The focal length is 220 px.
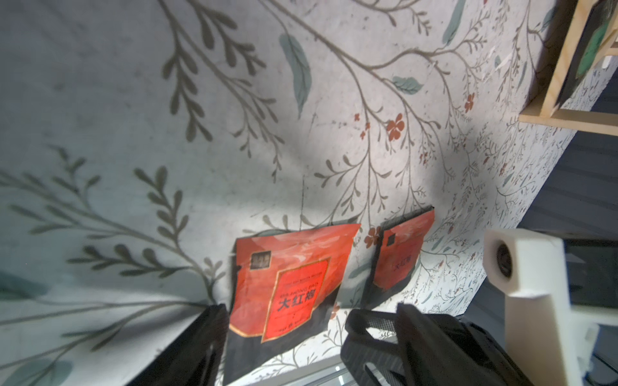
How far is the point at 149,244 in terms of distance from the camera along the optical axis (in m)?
0.076

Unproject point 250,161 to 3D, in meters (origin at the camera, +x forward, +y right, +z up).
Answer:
(0.085, -0.023, 0.011)

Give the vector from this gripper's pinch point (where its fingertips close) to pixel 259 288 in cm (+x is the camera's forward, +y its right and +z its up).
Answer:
(1.3, -2.5, 0.6)

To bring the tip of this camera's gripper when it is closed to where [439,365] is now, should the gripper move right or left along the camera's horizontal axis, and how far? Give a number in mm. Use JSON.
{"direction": "right", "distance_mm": 39}

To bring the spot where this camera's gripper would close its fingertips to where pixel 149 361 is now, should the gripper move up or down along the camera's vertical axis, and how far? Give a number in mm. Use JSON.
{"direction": "down", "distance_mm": 17}

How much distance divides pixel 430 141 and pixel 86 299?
194 millimetres

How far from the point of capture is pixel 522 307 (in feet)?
0.418

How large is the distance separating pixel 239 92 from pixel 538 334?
190 mm

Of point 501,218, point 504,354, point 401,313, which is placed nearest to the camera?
point 401,313

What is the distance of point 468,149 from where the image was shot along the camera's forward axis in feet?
0.649

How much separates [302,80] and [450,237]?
0.271 m

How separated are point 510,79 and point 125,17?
0.273 meters

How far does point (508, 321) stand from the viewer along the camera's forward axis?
0.466ft

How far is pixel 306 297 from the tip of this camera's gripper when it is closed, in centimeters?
4.0

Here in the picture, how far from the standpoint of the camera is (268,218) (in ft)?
0.329

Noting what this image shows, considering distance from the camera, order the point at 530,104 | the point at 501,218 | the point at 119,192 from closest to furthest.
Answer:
the point at 119,192, the point at 530,104, the point at 501,218

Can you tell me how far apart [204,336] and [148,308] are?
26 millimetres

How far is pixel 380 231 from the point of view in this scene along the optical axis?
0.164m

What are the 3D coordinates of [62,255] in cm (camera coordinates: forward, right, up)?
(6.3, -7.2, -1.7)

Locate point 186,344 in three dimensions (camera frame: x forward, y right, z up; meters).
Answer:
(0.071, -0.040, -0.046)

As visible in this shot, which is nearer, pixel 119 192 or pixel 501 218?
pixel 119 192

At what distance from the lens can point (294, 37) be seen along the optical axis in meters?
0.077

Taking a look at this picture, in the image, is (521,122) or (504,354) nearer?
(504,354)

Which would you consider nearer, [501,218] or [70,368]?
[70,368]

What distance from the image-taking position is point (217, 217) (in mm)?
86

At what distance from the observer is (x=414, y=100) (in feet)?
0.421
